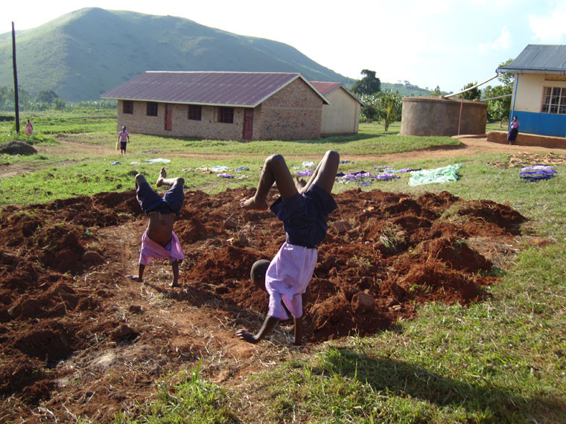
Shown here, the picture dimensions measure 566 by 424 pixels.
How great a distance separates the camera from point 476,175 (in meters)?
11.0

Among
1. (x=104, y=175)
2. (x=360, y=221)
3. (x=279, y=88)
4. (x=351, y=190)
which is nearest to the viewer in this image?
(x=360, y=221)

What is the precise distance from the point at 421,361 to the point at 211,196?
6.80m

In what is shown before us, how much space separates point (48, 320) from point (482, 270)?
171 inches

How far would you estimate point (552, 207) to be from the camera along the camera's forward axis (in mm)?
7227

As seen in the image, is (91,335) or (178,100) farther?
(178,100)

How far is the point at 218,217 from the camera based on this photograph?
7867 mm

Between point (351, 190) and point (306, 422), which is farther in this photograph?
point (351, 190)

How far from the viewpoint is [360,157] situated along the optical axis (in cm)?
1894

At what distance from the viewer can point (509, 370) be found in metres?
3.35

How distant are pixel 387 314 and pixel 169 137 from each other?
2682cm

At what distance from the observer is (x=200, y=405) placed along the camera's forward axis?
3115 millimetres

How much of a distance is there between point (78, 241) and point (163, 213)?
5.60ft

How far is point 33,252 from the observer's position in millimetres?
6020

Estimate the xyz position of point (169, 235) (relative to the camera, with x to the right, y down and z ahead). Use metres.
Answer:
(-1.26, 0.26, 5.31)

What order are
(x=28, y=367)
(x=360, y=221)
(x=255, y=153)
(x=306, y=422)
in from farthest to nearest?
(x=255, y=153)
(x=360, y=221)
(x=28, y=367)
(x=306, y=422)

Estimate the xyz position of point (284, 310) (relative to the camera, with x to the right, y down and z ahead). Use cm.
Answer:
(1, 77, 373)

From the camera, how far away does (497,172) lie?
1092cm

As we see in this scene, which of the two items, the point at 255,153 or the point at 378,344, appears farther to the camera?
the point at 255,153

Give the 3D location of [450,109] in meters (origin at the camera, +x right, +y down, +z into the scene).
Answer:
(8.57, -5.25, 24.64)

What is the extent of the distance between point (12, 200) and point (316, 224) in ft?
26.6

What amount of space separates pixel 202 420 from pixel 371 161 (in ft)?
47.4

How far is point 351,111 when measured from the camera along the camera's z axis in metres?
33.1
